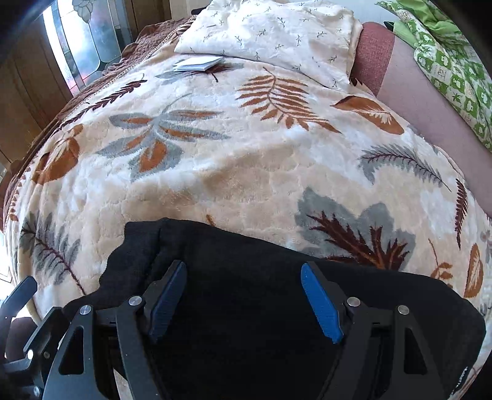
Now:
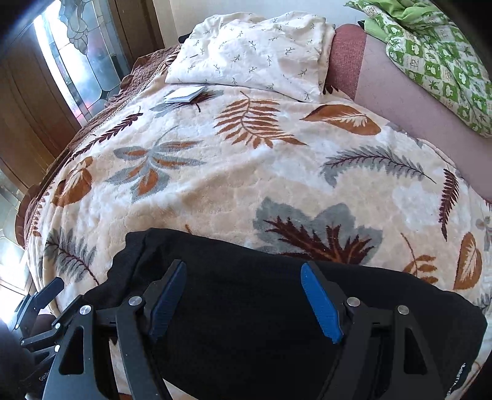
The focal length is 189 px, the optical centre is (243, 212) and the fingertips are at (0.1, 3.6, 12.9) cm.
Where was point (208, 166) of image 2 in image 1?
[233, 141]
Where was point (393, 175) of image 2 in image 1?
[419, 179]
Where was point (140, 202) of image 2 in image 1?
[143, 180]
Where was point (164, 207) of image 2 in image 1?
[178, 190]
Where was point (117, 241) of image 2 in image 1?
[110, 233]
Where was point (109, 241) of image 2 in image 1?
[98, 233]
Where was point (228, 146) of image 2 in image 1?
[256, 121]
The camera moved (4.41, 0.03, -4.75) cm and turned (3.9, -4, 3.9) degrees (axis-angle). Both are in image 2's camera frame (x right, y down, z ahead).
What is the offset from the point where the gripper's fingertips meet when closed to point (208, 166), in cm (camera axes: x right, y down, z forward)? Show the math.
In image 1: (233, 141)
Lens distortion: small
With the camera's turn undone = (233, 141) rotated by (-3.9, 4, -3.9) degrees = (242, 156)
Parallax in x = 242 − 208 = 34 px
Pixels from centre = 242 − 243 = -1 px
Depth = (focal length × move right − pixels from centre × move ahead) ÷ parallax = (189 × 4.41 − (-1) × (-4.75)) ÷ 34 = (833.49 − 4.75) ÷ 34 = 828.74 ÷ 34 = 24.4 cm
Right of the camera ≈ -4.6 cm
Down from the camera ≈ -6.2 cm
Offset = (right, down, depth) − fingertips = (-4.6, -6.2, 24.4) − (0.1, 3.6, 12.9) = (-4.7, -9.8, 11.5) cm
Would the fingertips close on that exact spot? no
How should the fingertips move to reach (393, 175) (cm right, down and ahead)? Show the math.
In image 1: (419, 179)
Lens distortion: too large to triangulate
Depth by eye ≈ 22.0 cm
Right of the camera ≈ 23.3 cm
Down from the camera ≈ -5.6 cm
Offset = (right, down, depth) − fingertips = (23.3, -5.6, 22.0) − (0.1, 3.6, 12.9) = (23.2, -9.2, 9.1) cm
Would the fingertips close on that exact spot? no
